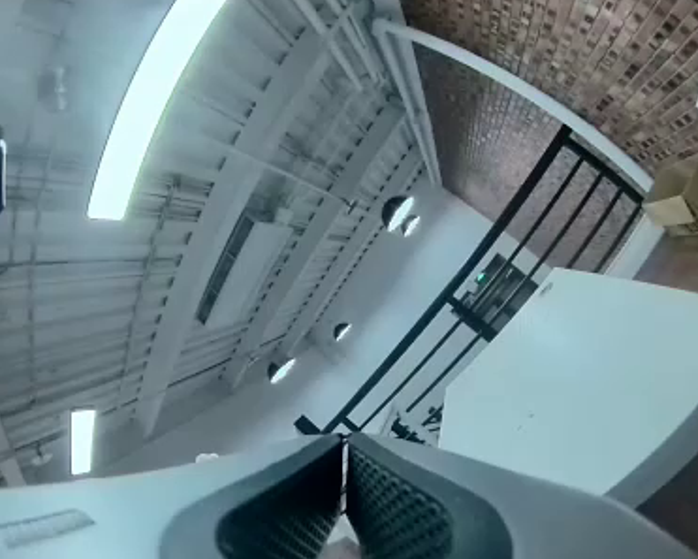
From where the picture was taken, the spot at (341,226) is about 430 cm away.
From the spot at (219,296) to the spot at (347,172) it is 212 cm.
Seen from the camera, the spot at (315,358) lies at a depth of 513 cm.
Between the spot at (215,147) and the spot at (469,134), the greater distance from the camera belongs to the spot at (469,134).
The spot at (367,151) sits 334 cm from the camera.
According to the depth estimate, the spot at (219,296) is 260 cm from the camera.
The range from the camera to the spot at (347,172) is 345 cm.
